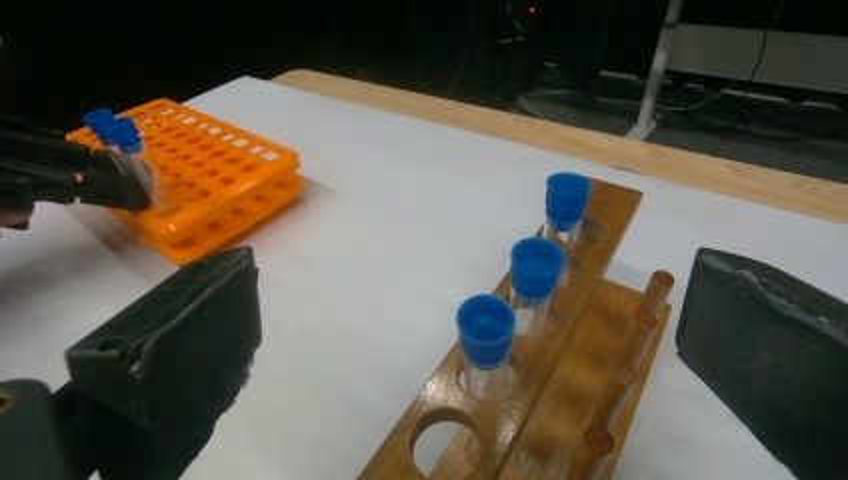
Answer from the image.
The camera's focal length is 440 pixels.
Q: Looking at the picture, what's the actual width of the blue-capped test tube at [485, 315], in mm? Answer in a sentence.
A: I'd put it at 13mm.
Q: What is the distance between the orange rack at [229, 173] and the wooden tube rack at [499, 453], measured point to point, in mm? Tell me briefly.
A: roughly 303mm
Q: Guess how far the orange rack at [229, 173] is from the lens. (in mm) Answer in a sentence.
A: Its depth is about 347mm.
